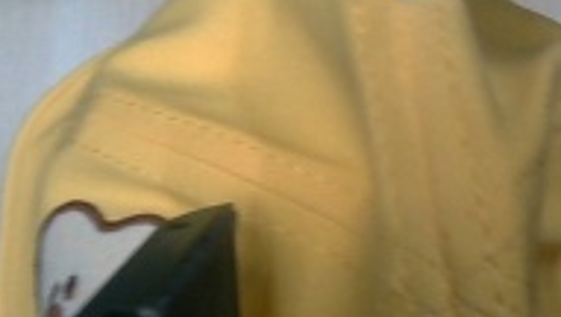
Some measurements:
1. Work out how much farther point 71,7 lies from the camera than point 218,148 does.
Depth difference is 263 millimeters.
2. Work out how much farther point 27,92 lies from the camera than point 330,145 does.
Depth difference is 262 millimeters.
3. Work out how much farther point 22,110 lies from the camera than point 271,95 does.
Depth difference is 254 millimeters.
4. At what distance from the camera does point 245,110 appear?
Close to 113 millimeters.
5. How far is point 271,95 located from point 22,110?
About 287 millimeters.
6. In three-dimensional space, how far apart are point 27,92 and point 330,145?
They're about 299 millimeters apart.
